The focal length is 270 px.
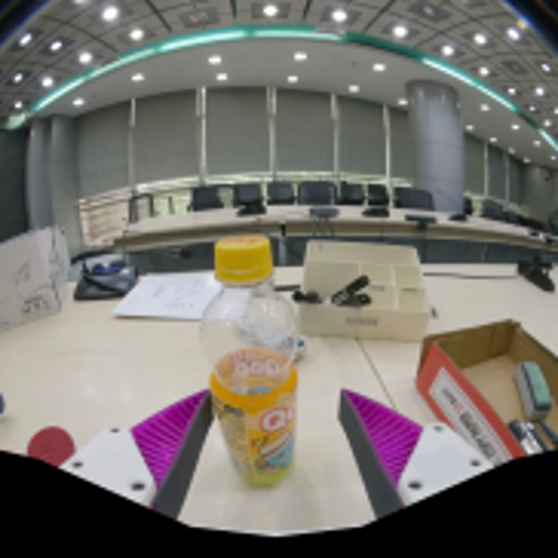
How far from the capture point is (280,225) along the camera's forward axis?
1740 mm

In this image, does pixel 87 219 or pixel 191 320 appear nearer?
pixel 191 320

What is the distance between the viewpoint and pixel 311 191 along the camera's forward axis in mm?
4828

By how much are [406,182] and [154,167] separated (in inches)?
222.26

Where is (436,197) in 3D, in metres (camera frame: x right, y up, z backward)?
(2.536, 1.343, -3.632)

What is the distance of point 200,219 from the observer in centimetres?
195.3

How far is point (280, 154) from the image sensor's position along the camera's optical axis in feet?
16.336

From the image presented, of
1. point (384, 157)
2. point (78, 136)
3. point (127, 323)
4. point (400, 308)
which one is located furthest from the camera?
point (384, 157)

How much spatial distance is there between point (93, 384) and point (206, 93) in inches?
219.02

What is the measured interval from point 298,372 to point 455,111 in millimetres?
5044

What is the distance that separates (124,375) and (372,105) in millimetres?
6652

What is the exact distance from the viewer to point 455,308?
49.0 cm

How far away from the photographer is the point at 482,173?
537.6 cm

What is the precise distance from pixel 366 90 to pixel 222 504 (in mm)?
6033

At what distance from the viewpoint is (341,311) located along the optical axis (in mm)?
407

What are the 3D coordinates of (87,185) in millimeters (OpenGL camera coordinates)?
(-3835, 1953, -4103)

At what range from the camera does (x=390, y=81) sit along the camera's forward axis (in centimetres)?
348.2

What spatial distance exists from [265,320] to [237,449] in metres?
0.108

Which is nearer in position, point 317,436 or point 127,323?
point 317,436

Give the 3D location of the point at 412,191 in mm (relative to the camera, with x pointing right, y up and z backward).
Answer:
(1724, 1153, -3041)

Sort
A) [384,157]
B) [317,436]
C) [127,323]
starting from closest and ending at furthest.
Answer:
[317,436], [127,323], [384,157]

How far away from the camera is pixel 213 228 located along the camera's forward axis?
67.26 inches

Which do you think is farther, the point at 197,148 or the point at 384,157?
the point at 384,157
